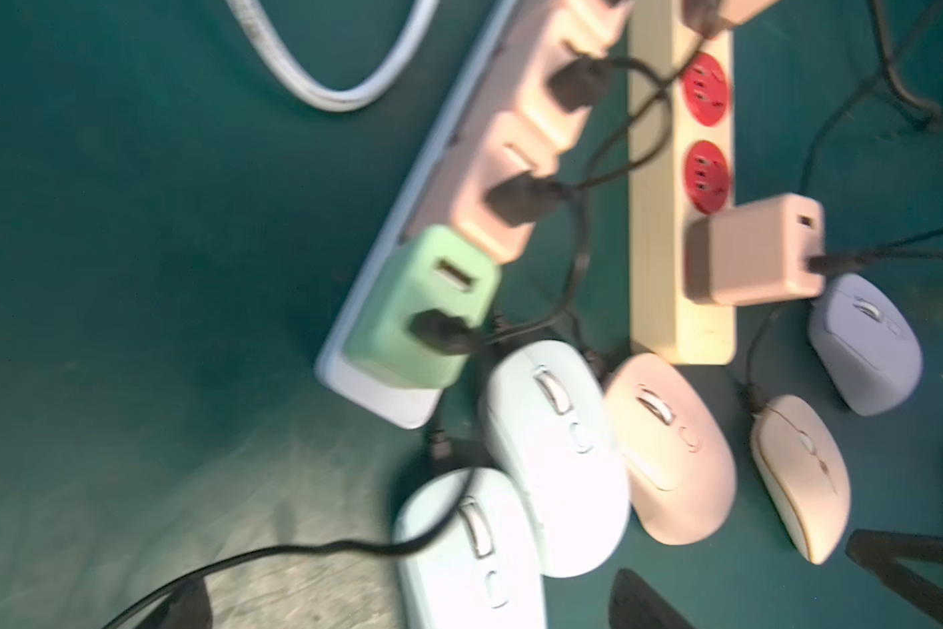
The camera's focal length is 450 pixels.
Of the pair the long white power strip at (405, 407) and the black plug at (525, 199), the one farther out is the long white power strip.
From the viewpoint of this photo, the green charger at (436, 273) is 12 cm away.
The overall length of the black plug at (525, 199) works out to 2 cm.
